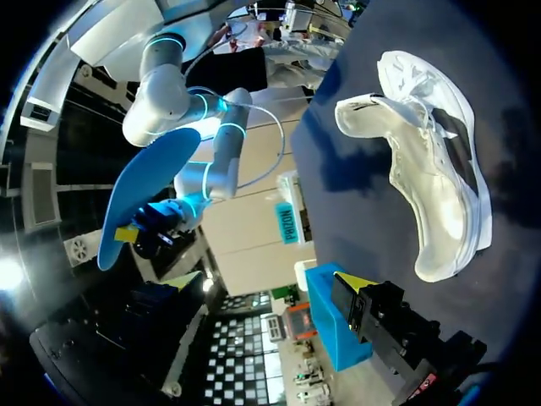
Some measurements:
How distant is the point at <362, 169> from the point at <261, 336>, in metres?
They're about 7.134 m apart.

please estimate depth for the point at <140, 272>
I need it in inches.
Around 183.8 in.

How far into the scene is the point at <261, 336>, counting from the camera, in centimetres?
Estimated at 547.9 cm.

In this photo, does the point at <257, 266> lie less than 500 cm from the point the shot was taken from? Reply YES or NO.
YES

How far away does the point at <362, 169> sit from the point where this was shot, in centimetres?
38.3 cm or so.

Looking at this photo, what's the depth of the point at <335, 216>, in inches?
Close to 24.5 in.

